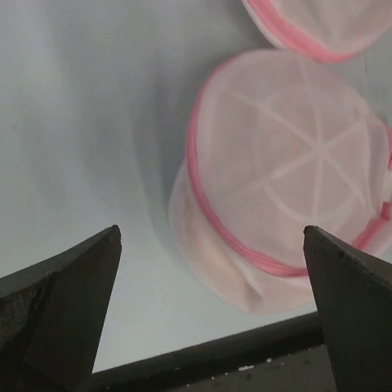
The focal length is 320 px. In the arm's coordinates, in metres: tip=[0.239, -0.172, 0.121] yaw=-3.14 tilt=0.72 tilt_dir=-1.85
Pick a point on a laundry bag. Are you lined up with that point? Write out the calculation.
Laundry bag: at (293, 171)
Spot straight below the gripper: (187, 205)
Gap right in the image ≈ 0.062 m
Gap up in the image ≈ 0.024 m
Image right, in the arm's axes = (cos(yaw), sin(yaw)) = (cos(-3.14), sin(-3.14)) = (-1.000, -0.002)
Image up, in the arm's axes = (-sin(yaw), cos(yaw)) = (0.002, -1.000)
Move = gap right · image right + gap up · image up = 0.062 · (-1.000, -0.002) + 0.024 · (0.002, -1.000) = (-0.062, -0.024) m
Target = tip + move = (0.239, -0.172) + (-0.062, -0.024) = (0.177, -0.196) m
Distance to move = √((-0.062)² + (-0.024)²) = 0.066 m
Lined up (within 0.02 m)? 0.066 ≥ 0.02, so no
